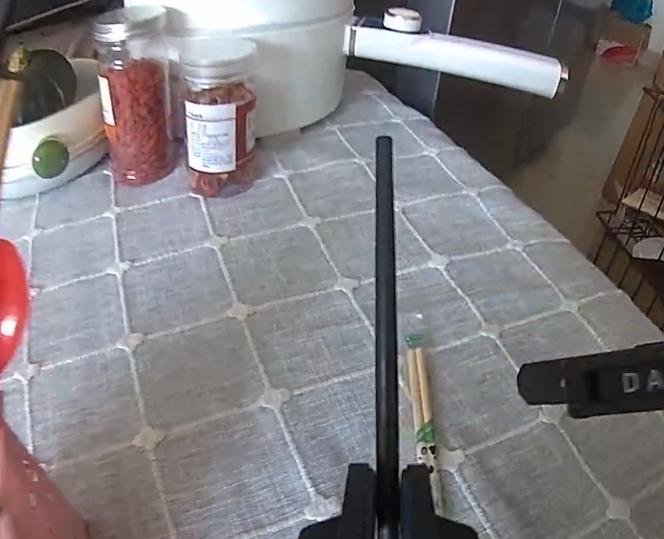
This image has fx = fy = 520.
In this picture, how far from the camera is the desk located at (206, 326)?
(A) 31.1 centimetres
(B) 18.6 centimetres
A
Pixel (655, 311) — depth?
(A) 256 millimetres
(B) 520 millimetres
B
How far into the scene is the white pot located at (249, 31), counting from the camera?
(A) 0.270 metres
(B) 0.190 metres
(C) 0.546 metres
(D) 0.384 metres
D
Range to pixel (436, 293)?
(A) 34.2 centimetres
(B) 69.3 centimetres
A
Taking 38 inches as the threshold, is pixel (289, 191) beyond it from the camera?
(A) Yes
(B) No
B
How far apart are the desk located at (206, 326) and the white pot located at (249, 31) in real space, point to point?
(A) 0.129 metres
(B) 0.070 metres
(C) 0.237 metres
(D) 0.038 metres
C
